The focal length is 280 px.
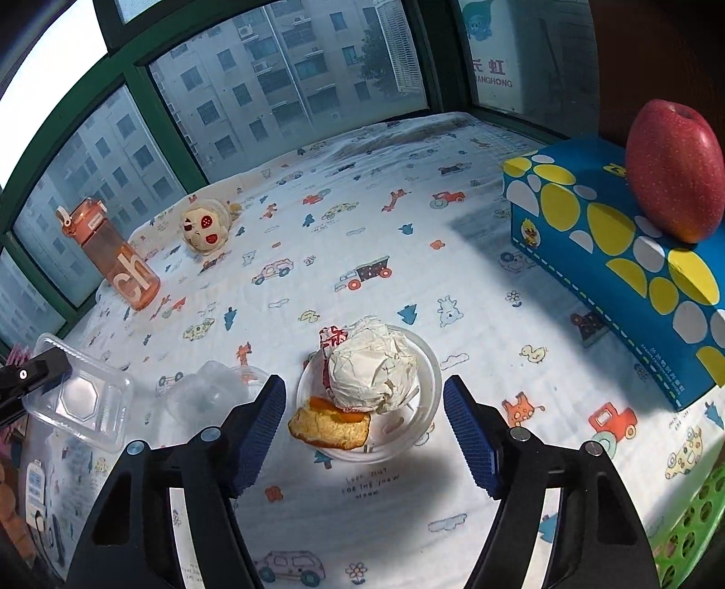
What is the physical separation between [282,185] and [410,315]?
0.40 m

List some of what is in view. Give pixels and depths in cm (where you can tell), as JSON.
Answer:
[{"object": "red-and-white wrapper", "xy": [333, 338], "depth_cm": 14.5}, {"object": "crumpled white tissue", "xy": [371, 367], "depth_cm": 12.6}, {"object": "green basket", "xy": [689, 534]}, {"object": "clear plastic cup", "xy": [213, 390]}, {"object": "small white plate", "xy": [426, 398], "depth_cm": 16.3}, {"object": "blue tissue box", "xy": [611, 254]}]

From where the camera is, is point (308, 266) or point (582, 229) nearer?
point (582, 229)

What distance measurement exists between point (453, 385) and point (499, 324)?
4.00 inches

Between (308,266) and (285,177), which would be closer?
(308,266)

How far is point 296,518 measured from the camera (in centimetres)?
13.8

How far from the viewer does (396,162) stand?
1.320 ft

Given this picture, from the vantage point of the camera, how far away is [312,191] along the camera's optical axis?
414 mm

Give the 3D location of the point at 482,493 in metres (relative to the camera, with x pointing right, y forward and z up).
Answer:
(0.067, 0.120, -0.103)

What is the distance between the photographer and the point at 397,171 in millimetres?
379

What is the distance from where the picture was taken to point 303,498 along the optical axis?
14.7 cm

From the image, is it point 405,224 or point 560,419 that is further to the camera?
point 405,224

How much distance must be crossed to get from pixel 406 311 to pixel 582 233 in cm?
14.5

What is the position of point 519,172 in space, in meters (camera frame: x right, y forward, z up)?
(0.115, 0.163, 0.100)

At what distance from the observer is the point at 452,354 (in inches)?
7.18

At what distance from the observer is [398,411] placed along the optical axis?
16.5 centimetres

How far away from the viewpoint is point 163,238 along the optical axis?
49.7 centimetres

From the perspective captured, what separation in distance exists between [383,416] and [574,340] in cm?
14.4
